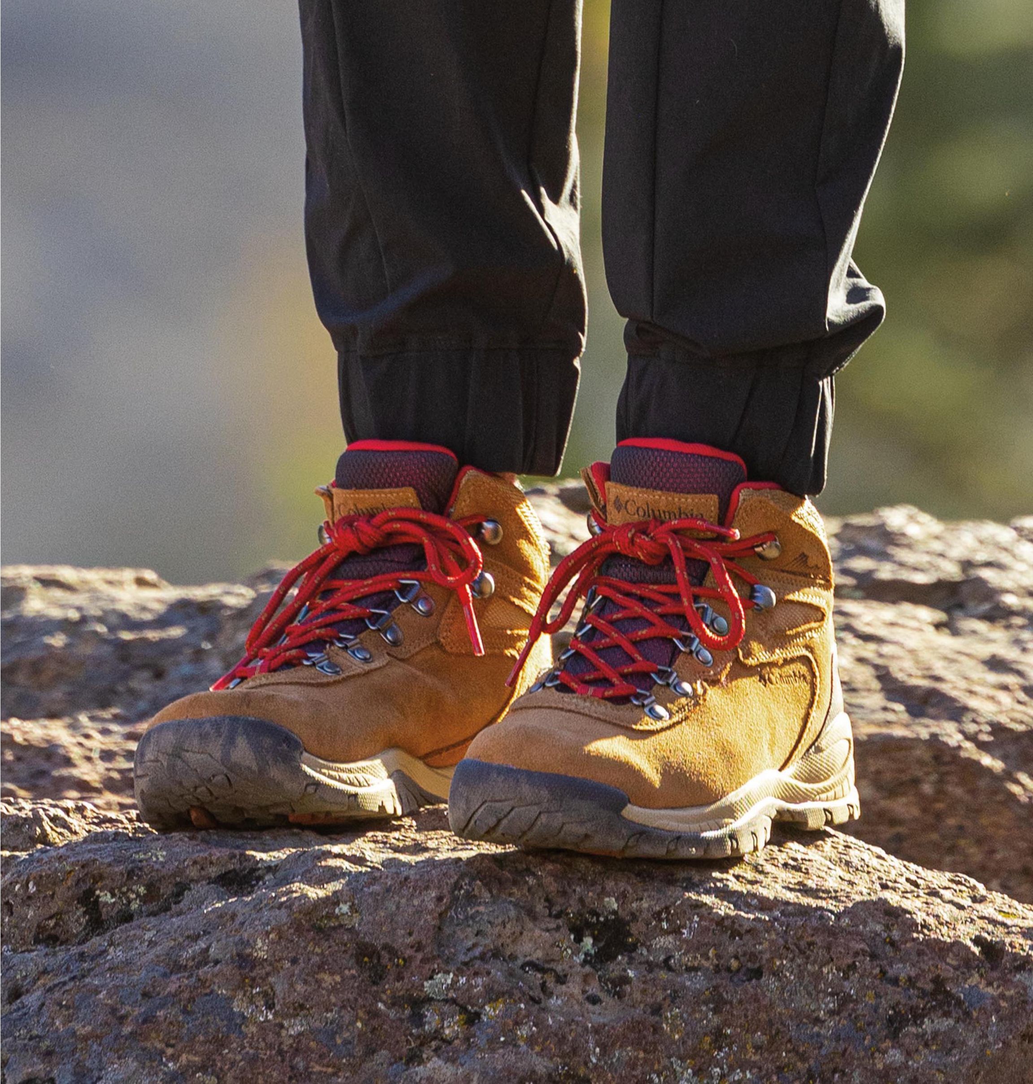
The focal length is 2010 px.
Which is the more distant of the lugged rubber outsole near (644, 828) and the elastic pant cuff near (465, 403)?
the elastic pant cuff
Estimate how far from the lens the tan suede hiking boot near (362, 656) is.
approximately 1093 mm
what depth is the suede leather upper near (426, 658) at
approximately 1116 mm
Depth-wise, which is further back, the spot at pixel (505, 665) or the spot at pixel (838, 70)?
the spot at pixel (505, 665)
